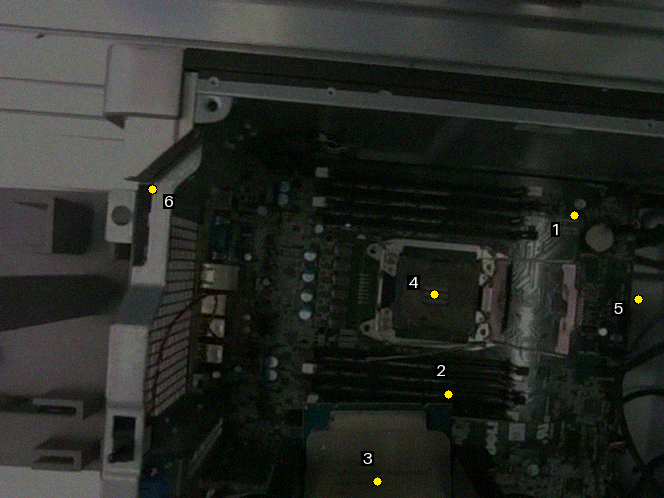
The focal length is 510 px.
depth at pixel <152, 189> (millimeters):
237
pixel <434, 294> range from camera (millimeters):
363
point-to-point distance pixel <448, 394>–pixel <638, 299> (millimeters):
164
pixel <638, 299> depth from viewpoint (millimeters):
377
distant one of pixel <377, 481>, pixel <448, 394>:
pixel <448, 394>
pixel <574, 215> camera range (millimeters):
366
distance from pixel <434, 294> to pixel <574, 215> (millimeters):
118
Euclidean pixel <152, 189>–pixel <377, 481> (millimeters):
162
